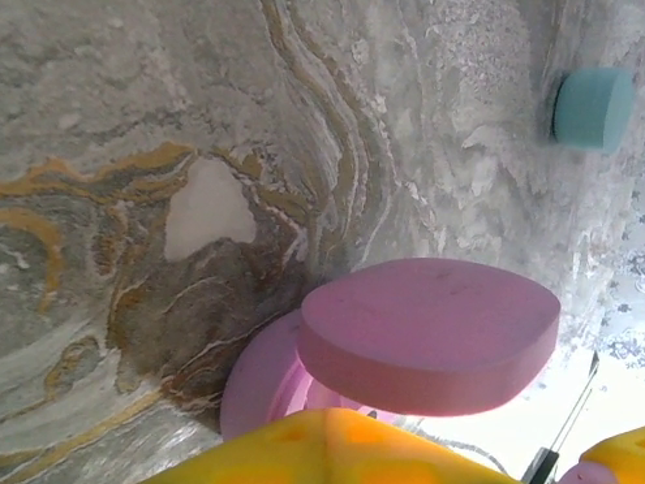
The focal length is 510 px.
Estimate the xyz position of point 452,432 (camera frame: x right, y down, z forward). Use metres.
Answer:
(0.062, 0.091, 0.244)

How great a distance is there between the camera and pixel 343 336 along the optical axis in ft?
0.26

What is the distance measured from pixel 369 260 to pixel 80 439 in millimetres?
84

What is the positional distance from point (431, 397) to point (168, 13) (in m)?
0.07

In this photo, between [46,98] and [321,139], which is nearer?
[46,98]

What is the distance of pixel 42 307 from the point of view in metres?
0.07

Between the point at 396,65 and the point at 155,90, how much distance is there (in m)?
0.07

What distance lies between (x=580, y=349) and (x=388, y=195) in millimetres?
451

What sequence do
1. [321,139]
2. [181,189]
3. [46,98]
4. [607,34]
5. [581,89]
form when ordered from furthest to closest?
[607,34] > [581,89] > [321,139] > [181,189] > [46,98]

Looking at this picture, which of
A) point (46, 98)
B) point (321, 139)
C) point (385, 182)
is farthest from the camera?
point (385, 182)

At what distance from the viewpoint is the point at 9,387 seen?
2.76 inches

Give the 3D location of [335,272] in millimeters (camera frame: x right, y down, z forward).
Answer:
(3, 8, 129)

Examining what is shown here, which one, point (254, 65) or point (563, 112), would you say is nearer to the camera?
point (254, 65)

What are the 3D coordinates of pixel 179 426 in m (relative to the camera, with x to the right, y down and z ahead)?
(-0.028, 0.036, 0.098)

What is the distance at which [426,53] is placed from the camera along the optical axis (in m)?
0.14

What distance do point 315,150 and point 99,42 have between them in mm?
52

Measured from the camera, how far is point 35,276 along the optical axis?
0.07 metres

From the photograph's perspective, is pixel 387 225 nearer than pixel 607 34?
Yes

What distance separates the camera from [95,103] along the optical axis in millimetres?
71

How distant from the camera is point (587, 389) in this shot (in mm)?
644

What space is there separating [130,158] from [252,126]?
2.6 centimetres

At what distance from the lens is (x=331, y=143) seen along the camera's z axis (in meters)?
0.12

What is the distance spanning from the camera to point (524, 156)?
9.05 inches
